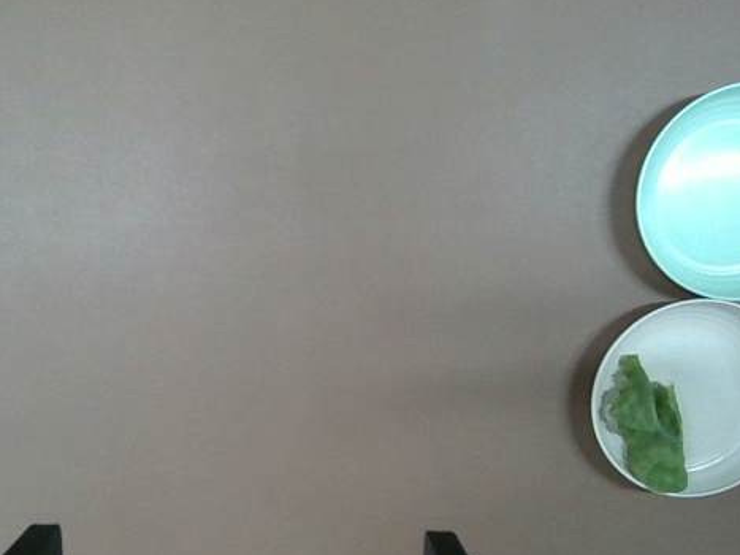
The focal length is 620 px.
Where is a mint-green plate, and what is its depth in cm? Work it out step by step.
Location: (712, 175)
Edge pixels: (710, 92), (710, 297)
Size in pixels = 297 - 92 = 205 px
Physical size ≈ 18.7 cm
Depth = focal length * physical size / size in pixels = 620 * 18.7 / 205 = 56.6 cm
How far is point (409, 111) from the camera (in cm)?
58.3
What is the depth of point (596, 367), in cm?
61.3
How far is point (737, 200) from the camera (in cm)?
57.8
